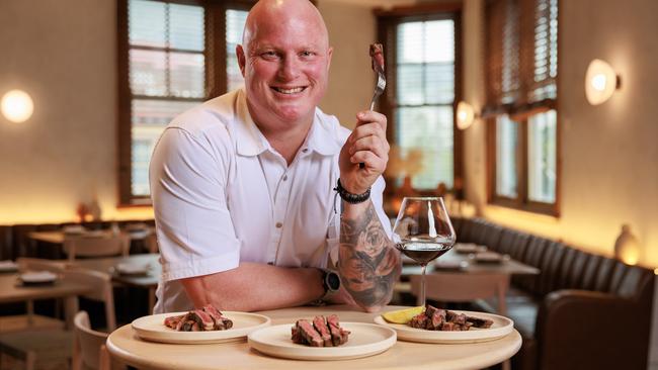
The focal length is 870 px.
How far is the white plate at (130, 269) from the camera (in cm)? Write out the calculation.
Endpoints: (114, 269), (149, 270)
True span ~ 20.9 cm
Span in pixels = sqrt((149 - 114)**2 + (270 - 269)**2) = 35 px
Distance from the camera = focal length * true span / span in pixels = 870 * 20.9 / 35 = 519.5 cm
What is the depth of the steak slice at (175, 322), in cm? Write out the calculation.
Endpoints: (165, 318), (184, 318)
True span ~ 3.4 cm
Span in pixels = 184 - 165 = 19 px
Distance from the camera = focal length * true span / span in pixels = 870 * 3.4 / 19 = 155.7 cm
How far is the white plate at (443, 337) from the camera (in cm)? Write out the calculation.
Endpoints: (379, 324), (509, 318)
True span ~ 22.2 cm
Span in pixels = sqrt((509 - 379)**2 + (324 - 318)**2) = 130 px
Distance from the camera = focal length * true span / span in pixels = 870 * 22.2 / 130 = 148.6 cm
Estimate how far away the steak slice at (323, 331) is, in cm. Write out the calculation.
Endpoints: (316, 316), (329, 346)
True span ~ 5.3 cm
Span in pixels = sqrt((329 - 316)**2 + (346 - 316)**2) = 33 px
Distance from the camera = focal length * true span / span in pixels = 870 * 5.3 / 33 = 139.7 cm
